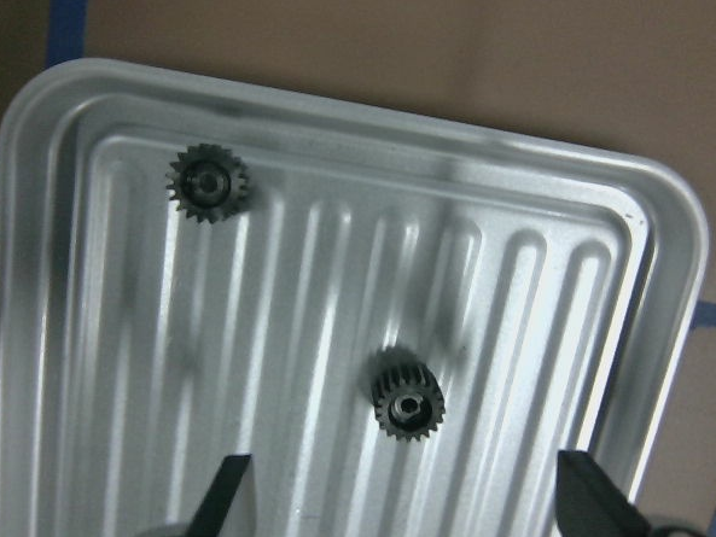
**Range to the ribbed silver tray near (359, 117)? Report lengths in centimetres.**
It's roughly 15.2cm from the lens.

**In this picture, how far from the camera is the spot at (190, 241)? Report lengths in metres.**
About 0.166m.

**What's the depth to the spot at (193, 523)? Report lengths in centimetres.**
The spot at (193, 523) sits about 11.5cm away.

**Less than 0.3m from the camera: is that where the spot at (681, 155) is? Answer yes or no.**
yes

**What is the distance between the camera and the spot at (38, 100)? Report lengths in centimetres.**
Estimated at 14.7cm.

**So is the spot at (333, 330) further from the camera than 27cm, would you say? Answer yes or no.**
no

